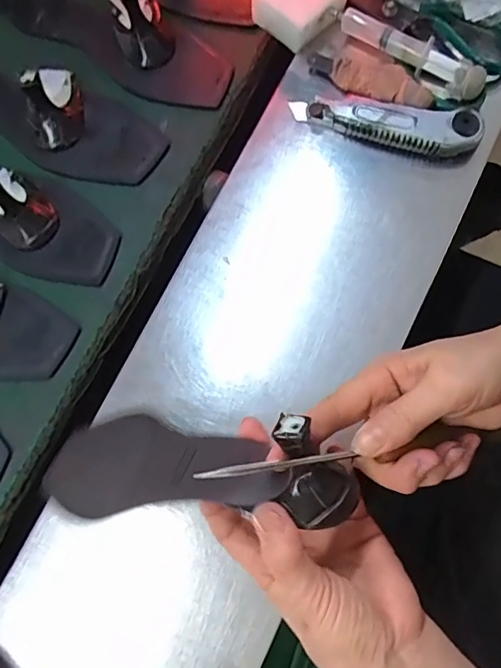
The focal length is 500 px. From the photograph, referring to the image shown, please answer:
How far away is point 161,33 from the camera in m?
0.532

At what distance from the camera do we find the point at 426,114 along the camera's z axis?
1.386 feet

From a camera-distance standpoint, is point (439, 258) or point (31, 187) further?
point (31, 187)

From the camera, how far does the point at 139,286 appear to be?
0.461 m

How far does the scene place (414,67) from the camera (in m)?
0.452

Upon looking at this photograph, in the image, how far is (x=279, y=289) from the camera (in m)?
0.416

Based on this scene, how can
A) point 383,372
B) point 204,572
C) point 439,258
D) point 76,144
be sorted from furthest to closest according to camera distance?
1. point 76,144
2. point 439,258
3. point 204,572
4. point 383,372

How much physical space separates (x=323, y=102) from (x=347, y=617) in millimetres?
403

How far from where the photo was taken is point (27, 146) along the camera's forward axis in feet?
1.713

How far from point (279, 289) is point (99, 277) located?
0.533 feet

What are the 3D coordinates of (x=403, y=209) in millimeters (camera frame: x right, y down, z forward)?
(136, -104, 426)

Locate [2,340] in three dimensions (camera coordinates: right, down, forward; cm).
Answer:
(-20.2, 1.1, 46.3)

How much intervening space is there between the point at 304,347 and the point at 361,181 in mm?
155

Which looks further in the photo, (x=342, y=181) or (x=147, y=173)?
(x=147, y=173)

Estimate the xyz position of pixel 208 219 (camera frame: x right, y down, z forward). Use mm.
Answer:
(-30, -93, 448)

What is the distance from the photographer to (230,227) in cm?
44.1

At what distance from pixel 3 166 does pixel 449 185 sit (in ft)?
1.339

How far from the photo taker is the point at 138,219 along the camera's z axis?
0.478m

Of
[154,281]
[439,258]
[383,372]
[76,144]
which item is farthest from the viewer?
[76,144]

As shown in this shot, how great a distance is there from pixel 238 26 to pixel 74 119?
0.181 meters

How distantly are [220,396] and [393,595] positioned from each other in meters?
0.202

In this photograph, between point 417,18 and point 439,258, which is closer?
point 439,258

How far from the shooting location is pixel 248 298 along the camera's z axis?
0.418 meters
